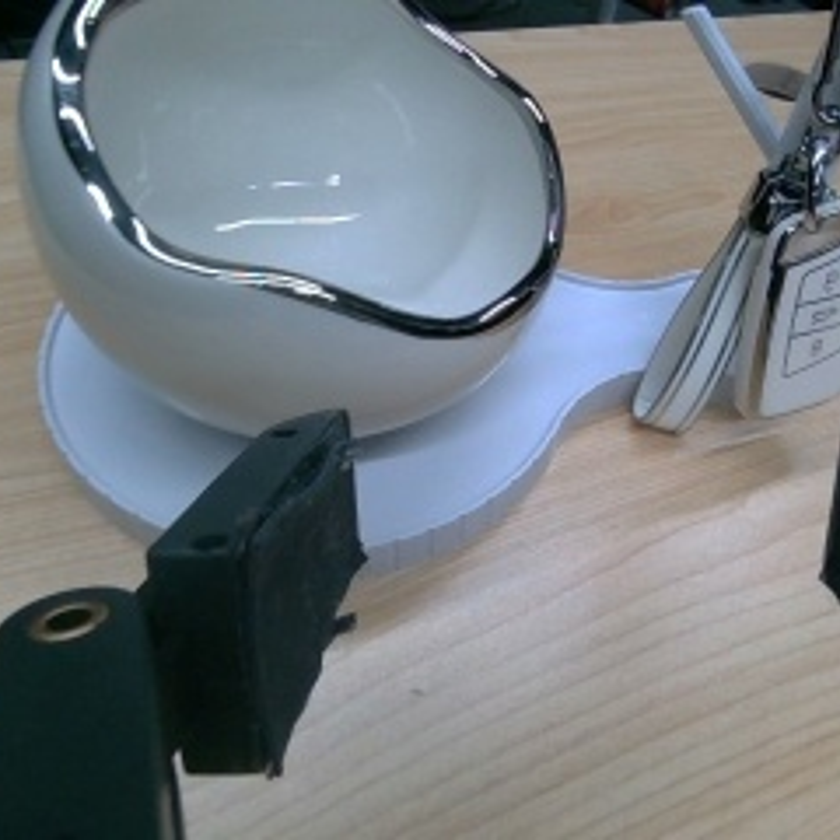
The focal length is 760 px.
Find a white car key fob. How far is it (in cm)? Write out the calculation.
Pixel: (806, 306)
Edge pixels: (790, 411), (824, 204)
Size in pixels = √((824 - 790)² + (411 - 204)²) = 210 px
Real size ≈ 6.5 cm
Depth = focal length × real size / size in pixels = 760 × 6.5 / 210 = 23.5 cm
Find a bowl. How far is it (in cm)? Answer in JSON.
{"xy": [292, 169], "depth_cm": 24.0}
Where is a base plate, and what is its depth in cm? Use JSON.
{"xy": [453, 467], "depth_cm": 22.7}
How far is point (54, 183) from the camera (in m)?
0.155
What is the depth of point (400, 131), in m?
0.241
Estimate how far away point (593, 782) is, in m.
0.188
